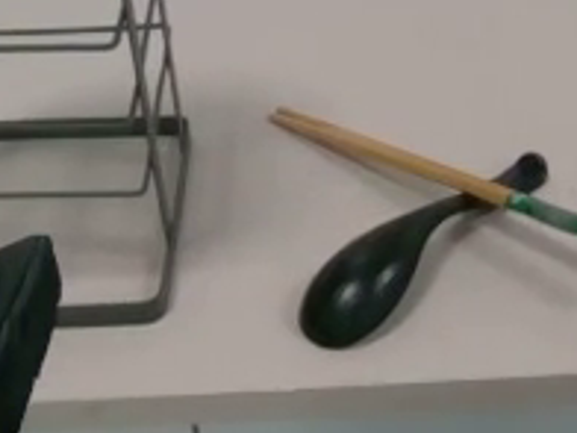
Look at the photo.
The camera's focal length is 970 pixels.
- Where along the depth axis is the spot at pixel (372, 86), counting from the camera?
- 0.567 metres
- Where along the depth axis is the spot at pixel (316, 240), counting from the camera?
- 0.449 metres
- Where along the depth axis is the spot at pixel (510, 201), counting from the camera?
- 0.428 metres
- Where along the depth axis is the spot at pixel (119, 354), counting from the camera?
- 0.395 metres
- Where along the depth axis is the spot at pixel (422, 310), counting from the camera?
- 0.405 metres
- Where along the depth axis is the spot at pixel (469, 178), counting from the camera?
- 0.442 metres
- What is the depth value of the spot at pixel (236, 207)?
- 0.475 metres
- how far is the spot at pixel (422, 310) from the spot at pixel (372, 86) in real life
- 0.198 metres
